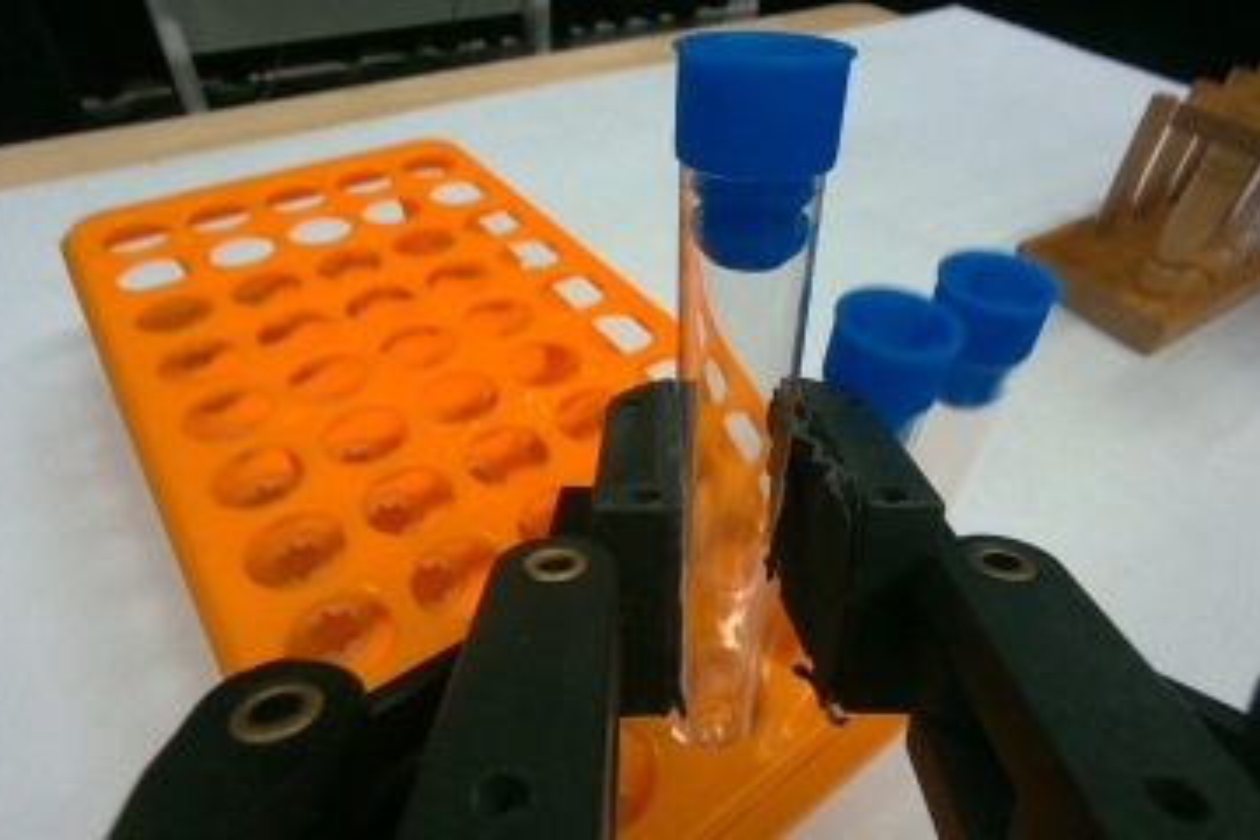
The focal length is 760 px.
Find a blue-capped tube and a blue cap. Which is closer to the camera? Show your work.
Blue-capped tube: at (761, 78), depth ≈ 5.7 cm
Blue cap: at (894, 334), depth ≈ 9.7 cm
Depths: 5.7 < 9.7
Closer: blue-capped tube
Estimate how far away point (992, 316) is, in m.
0.101
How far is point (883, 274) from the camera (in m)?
0.320
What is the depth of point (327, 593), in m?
0.137
